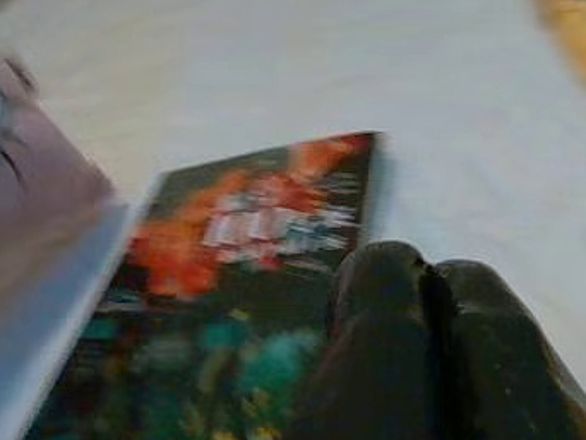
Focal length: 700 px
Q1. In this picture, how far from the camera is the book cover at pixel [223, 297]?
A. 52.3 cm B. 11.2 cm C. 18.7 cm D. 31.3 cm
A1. D. 31.3 cm

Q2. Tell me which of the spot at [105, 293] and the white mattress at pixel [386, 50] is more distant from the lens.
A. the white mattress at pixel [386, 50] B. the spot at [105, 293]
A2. A. the white mattress at pixel [386, 50]

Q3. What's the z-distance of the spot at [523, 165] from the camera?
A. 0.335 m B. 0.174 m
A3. A. 0.335 m

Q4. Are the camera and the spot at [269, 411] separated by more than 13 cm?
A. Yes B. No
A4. A. Yes

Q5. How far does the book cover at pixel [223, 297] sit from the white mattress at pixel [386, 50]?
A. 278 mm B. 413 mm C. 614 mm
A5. A. 278 mm

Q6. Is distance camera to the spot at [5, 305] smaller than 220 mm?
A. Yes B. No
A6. B. No

